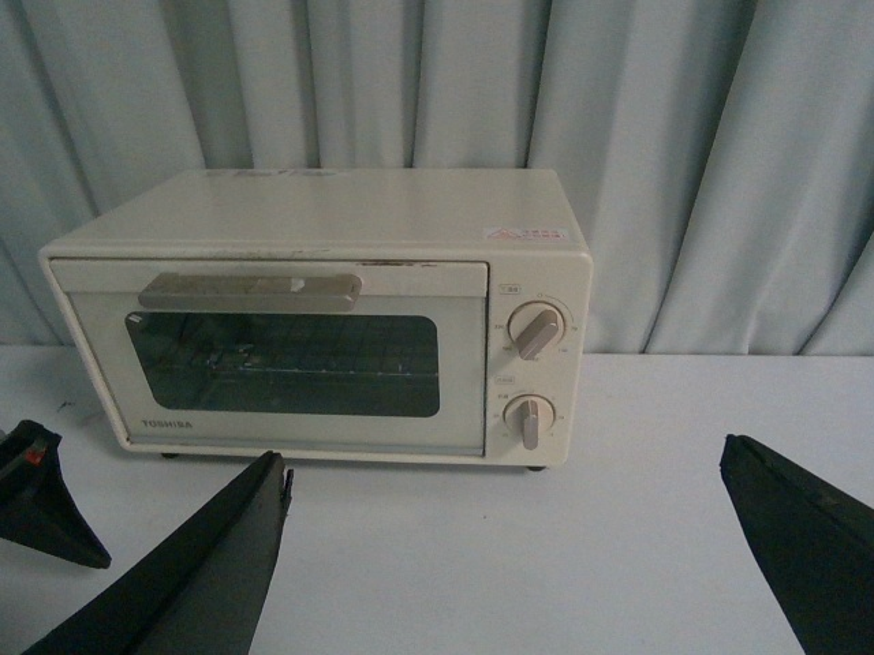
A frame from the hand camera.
Input: Are the gripper fingertips closer than 60 cm to the handle at (178, 292)? Write 1 for yes and 0 for no.
Output: 1
